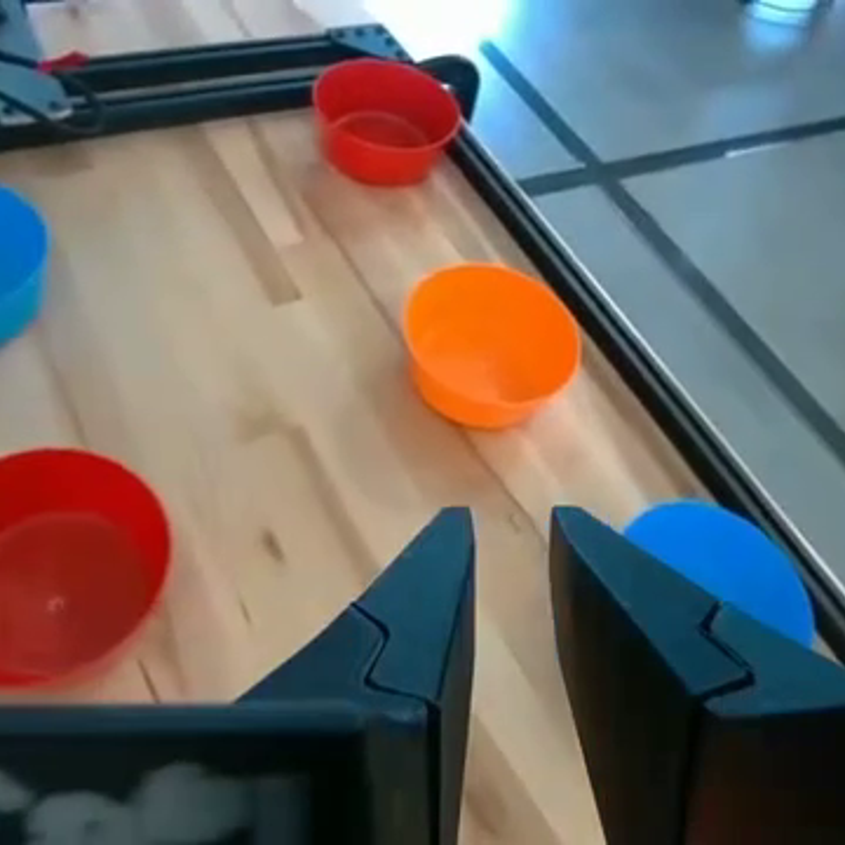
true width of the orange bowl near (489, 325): 4.5 inches
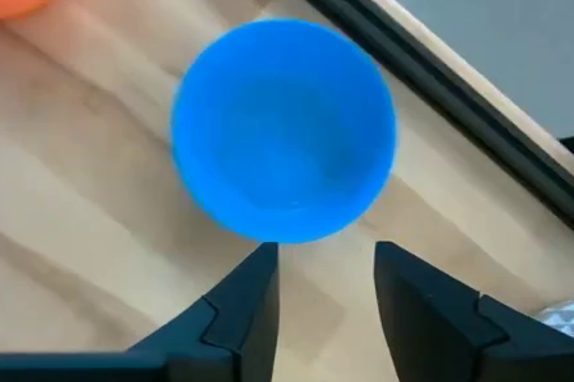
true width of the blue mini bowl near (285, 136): 4.6 inches
